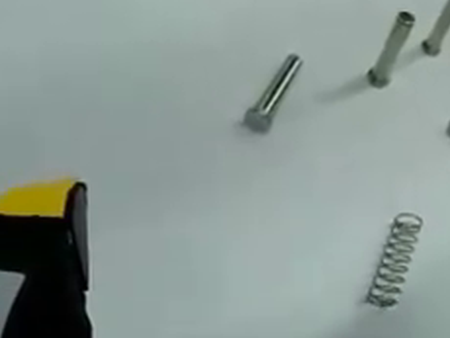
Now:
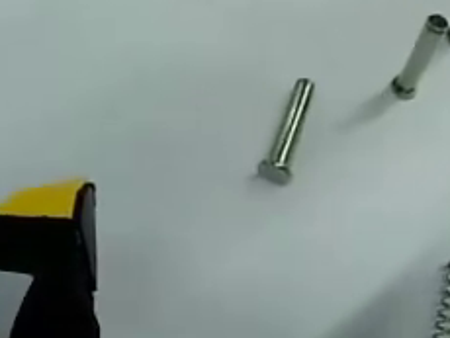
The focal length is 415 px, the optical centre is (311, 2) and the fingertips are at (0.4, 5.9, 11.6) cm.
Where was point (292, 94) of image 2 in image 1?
[282, 65]
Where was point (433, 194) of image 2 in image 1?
[391, 163]
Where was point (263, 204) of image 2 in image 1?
[244, 145]
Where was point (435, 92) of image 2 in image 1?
[405, 86]
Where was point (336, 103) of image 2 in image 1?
[318, 80]
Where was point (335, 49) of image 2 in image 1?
[324, 41]
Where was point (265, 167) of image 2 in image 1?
[251, 114]
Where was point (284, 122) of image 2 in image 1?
[272, 84]
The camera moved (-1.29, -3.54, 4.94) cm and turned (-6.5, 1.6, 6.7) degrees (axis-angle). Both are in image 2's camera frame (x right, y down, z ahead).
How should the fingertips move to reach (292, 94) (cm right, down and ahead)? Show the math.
In image 1: (282, 65)
Lens distortion: small
With the camera's turn undone = (282, 65) rotated by (6.5, -1.6, -6.7) degrees = (275, 21)
Shift in y = 21 - 94 = -73 px
Pixels from centre = 21 - 2 = 19 px
Depth = (focal length × move down - pixels from centre × move ahead) / shift = (415 × (-3.54) - 19 × 4.94) / (-73) = (-1469.1 - 93.86) / (-73) = -1562.96 / (-73) = 21.4 cm
Right of the camera = (x - centre x) × depth / focal length = (292 - 311) × 21.4 / 415 = -1.0 cm
Down from the camera = (y - centre y) × depth / focal length = (94 - 2) × 21.4 / 415 = 4.7 cm
From the fingertips = (right, down, depth) - fingertips = (-1.0, 4.7, 21.4) - (0.4, 5.9, 11.6) = (-1.4, -1.2, 9.8) cm
Between the fingers? no
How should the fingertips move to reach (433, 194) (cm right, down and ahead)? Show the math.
In image 1: (391, 163)
Lens distortion: too large to triangulate
Depth ≈ 19.1 cm
Right of the camera ≈ 6.3 cm
Down from the camera ≈ 9.9 cm
From the fingertips = (right, down, depth) - fingertips = (6.3, 9.9, 19.1) - (0.4, 5.9, 11.6) = (5.9, 4.0, 7.5) cm
Between the fingers? no
